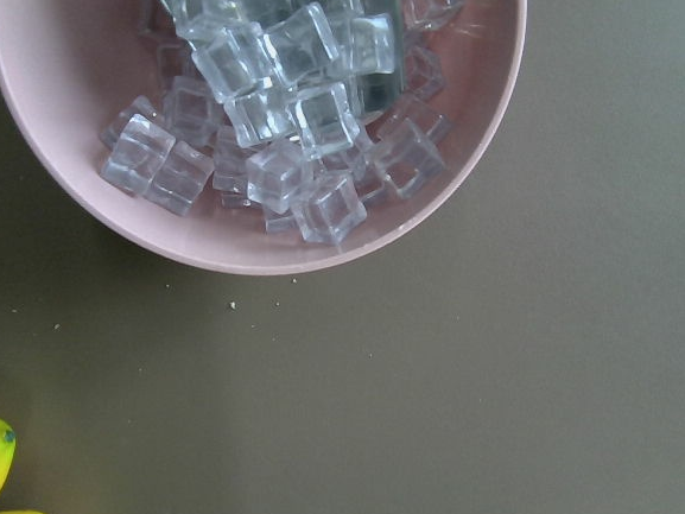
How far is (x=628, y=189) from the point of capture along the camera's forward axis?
1.046 ft

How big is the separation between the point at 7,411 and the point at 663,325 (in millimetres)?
384

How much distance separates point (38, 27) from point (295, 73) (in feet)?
0.34

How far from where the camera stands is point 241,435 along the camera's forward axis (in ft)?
1.05

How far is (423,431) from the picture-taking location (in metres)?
0.33

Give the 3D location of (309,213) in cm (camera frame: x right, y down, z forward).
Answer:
(-1.4, -1.9, 23.3)

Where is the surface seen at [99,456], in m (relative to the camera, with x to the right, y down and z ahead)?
(-0.141, 0.115, 0.317)

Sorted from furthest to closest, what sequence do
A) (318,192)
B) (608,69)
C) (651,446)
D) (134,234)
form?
(651,446)
(608,69)
(318,192)
(134,234)

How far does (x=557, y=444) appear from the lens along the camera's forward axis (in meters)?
0.34

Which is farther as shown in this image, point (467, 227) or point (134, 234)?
point (467, 227)

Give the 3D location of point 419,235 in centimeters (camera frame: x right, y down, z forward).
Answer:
(4.4, -1.2, 31.4)

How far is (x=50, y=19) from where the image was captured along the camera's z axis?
22.1 cm

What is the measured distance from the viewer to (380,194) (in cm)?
24.0

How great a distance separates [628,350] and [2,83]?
0.34 metres

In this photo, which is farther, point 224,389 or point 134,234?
point 224,389

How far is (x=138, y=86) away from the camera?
27.1 centimetres

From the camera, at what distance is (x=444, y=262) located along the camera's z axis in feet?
1.04

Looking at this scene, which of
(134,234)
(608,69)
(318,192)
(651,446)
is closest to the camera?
(134,234)

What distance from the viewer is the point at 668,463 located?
13.43 inches

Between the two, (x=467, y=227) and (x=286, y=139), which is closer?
(x=286, y=139)

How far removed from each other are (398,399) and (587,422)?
0.12 m

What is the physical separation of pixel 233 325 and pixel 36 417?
4.89 inches

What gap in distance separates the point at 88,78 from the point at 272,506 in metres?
0.25
